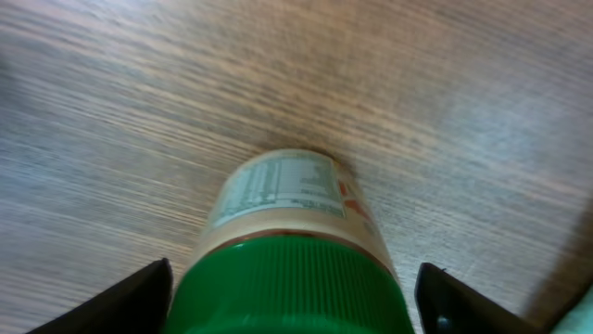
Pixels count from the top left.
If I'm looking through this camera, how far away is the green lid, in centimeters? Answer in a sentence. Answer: The z-distance from the camera to the green lid is 5.9 centimeters.
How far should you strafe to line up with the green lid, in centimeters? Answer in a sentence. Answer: Seen from the wrist camera, the green lid is offset from the fingertips by 0.3 centimeters left.
